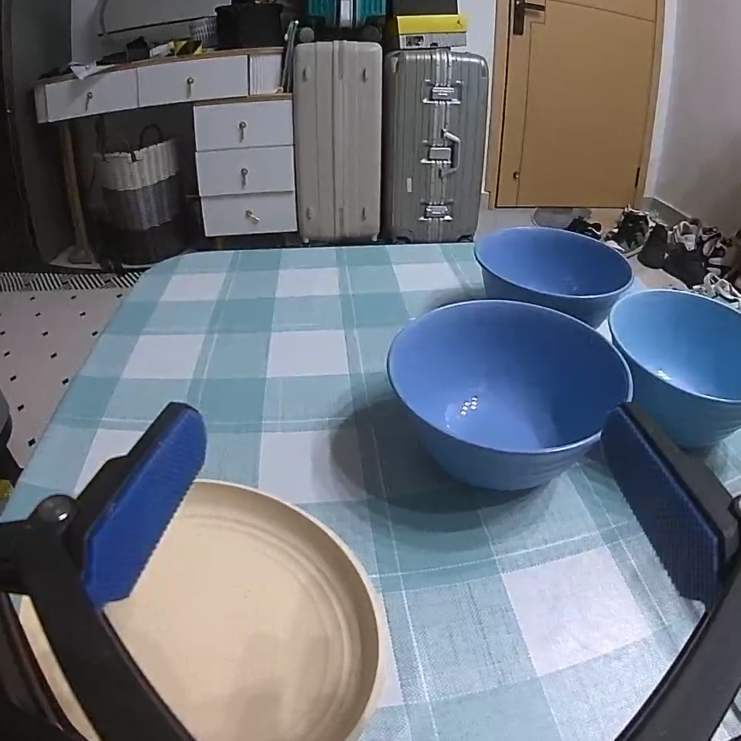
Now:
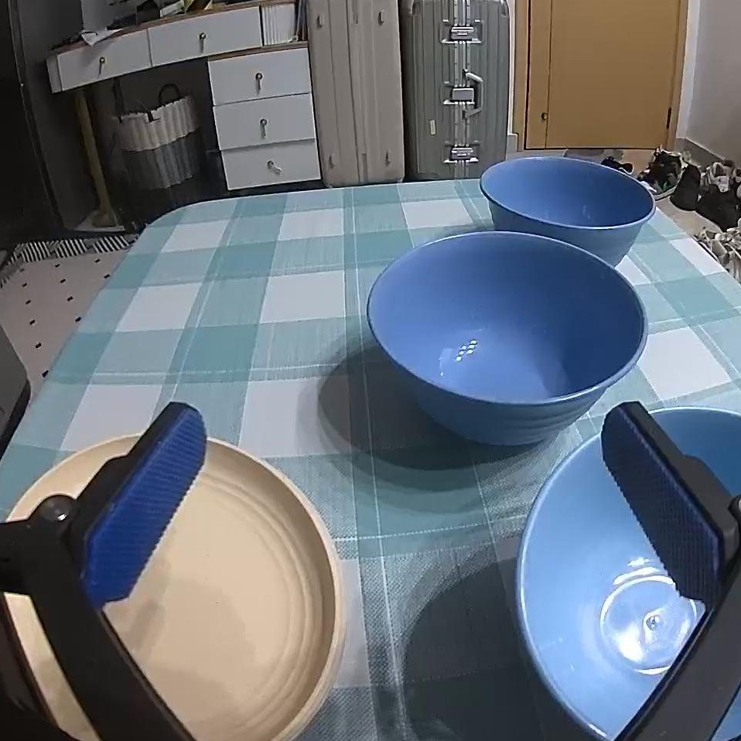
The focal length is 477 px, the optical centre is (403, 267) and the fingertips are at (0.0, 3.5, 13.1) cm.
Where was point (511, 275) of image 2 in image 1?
[511, 341]
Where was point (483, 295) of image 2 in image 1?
[486, 357]
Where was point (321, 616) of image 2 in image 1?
[360, 643]
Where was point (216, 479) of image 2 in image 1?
[242, 522]
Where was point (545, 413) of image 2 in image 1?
[543, 461]
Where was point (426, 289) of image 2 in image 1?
[435, 352]
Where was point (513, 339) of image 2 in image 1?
[511, 396]
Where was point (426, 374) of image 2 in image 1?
[439, 424]
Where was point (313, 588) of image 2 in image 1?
[349, 618]
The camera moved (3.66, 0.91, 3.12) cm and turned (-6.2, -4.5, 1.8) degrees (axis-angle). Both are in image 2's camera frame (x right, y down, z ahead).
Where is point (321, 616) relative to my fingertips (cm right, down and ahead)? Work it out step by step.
Same point in image 1: (360, 643)
Lens distortion: too large to triangulate
Depth by eye: about 17.5 cm
Right of the camera: about -3.8 cm
Down from the camera: about 16.2 cm
From the fingertips = (right, down, depth) - fingertips = (-3.8, 16.2, 17.5) - (0.0, 3.5, 13.1) = (-3.8, 12.7, 4.4) cm
Is that point where the fingertips would close? no
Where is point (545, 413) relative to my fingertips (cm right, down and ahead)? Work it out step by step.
Same point in image 1: (543, 461)
Lens distortion: too large to triangulate
Depth by eye: about 21.7 cm
Right of the camera: about 6.9 cm
Down from the camera: about 7.1 cm
From the fingertips = (right, down, depth) - fingertips = (6.9, 7.1, 21.7) - (0.0, 3.5, 13.1) = (6.9, 3.6, 8.6) cm
Is that point where the fingertips would close? no
